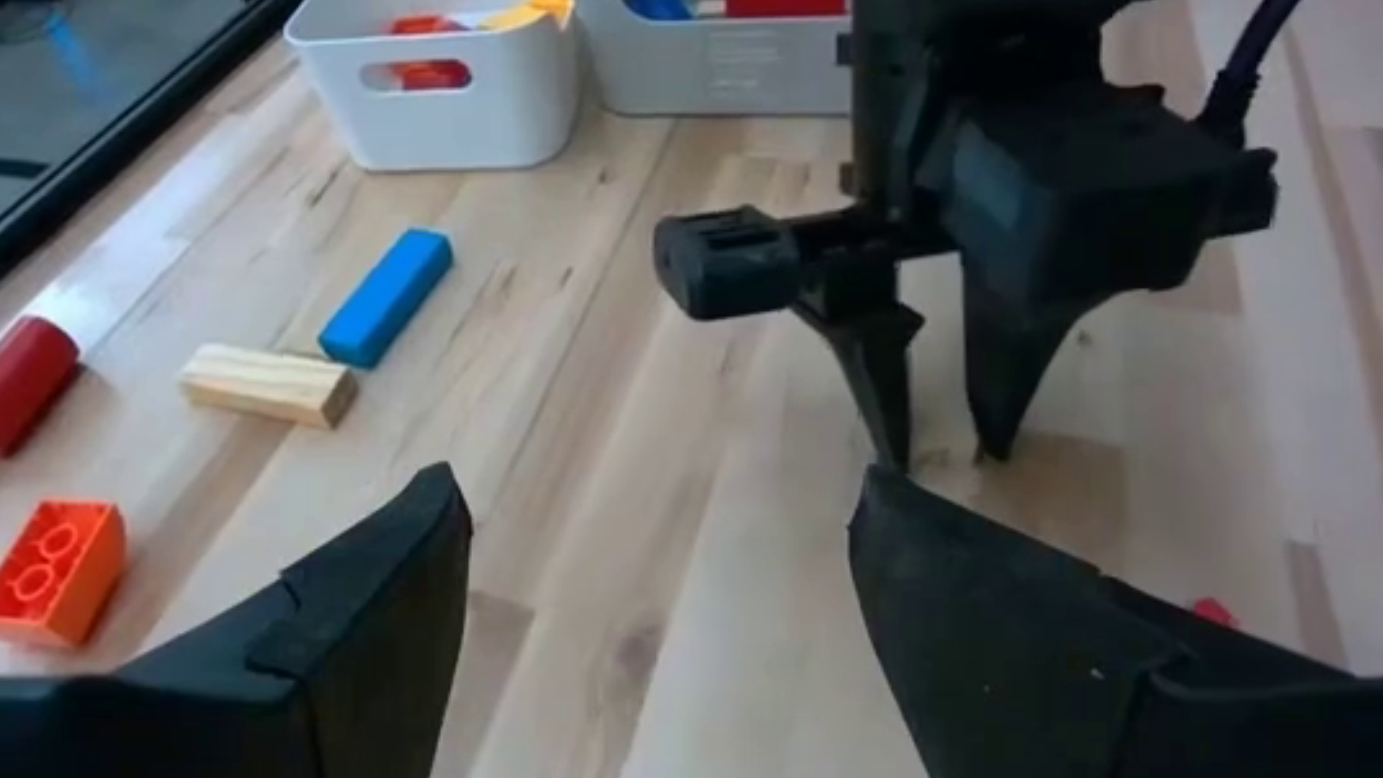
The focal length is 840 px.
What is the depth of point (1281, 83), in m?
0.410
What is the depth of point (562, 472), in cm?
31.6
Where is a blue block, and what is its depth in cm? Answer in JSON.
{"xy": [379, 307], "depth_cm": 37.0}
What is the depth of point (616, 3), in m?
0.420
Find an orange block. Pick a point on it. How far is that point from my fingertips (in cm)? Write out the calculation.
Where the fingertips would meet: pixel (657, 514), depth ≈ 11.0 cm
Orange block: pixel (52, 580), depth ≈ 29.0 cm
Forward = object depth − fingertip depth = 29.0 − 11.0 = 18.0 cm
Right of the fingertips ≈ -19.5 cm
Down from the fingertips ≈ 5.6 cm
Straight-line distance = √(forward² + right² + down²) = √(18.0² + (-19.5)² + 5.6²) = 27.1 cm
